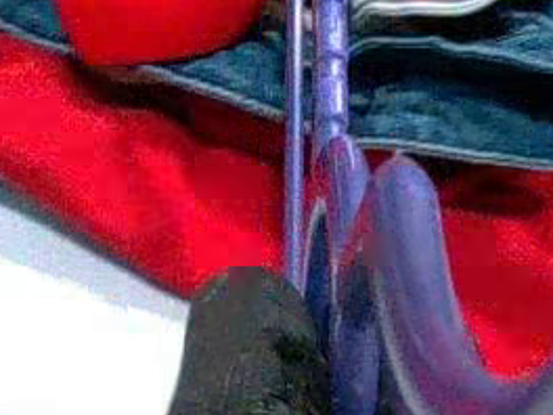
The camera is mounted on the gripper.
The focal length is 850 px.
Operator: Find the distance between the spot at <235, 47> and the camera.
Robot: approximately 210 mm
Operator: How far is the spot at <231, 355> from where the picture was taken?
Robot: approximately 69 mm
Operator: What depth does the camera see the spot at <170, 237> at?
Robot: approximately 195 mm
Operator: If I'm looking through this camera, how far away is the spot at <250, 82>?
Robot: approximately 200 mm
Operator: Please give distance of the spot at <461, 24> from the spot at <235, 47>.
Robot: approximately 56 mm
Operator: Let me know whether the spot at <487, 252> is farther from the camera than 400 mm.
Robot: no
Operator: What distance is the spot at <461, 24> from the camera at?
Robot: approximately 210 mm
